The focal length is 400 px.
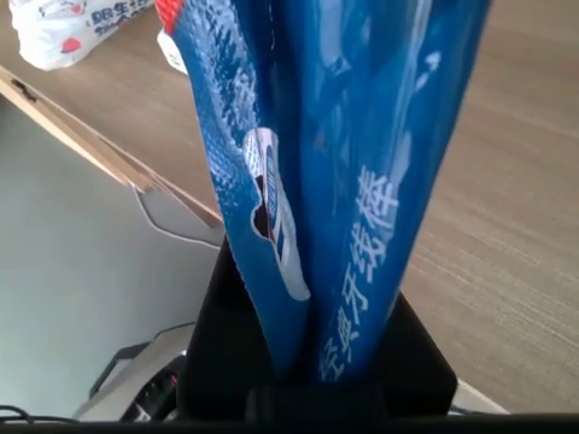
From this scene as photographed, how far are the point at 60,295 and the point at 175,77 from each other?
3.429ft

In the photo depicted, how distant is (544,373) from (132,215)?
4.167 ft

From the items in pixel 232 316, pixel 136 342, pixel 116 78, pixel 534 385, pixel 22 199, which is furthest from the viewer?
pixel 22 199

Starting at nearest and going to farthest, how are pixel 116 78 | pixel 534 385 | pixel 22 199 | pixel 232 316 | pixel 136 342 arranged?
pixel 232 316, pixel 534 385, pixel 116 78, pixel 136 342, pixel 22 199

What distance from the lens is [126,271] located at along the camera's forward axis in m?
1.247

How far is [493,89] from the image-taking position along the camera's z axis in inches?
17.50

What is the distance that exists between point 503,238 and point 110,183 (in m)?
1.373

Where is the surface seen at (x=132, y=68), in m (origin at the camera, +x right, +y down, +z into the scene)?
(-0.242, -0.230, 0.584)

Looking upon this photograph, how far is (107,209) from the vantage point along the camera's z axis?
1.375m

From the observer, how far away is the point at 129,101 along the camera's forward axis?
55.3 cm

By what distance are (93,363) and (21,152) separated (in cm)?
104.4

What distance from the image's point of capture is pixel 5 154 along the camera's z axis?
1.630m

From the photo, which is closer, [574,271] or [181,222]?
[574,271]

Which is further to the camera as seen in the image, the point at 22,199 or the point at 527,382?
the point at 22,199

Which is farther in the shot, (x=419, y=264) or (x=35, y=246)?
(x=35, y=246)

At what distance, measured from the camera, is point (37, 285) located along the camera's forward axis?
4.269 ft

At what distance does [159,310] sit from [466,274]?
0.997 meters

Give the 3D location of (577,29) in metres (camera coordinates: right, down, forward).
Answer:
(0.312, -0.205, 0.456)

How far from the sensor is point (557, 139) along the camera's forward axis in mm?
405

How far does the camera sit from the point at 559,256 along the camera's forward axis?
36.0 cm

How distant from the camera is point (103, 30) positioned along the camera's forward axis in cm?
57.7

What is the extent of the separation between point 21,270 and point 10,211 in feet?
0.972

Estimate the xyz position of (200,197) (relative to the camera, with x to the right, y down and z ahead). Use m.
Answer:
(-0.103, -0.023, 0.451)
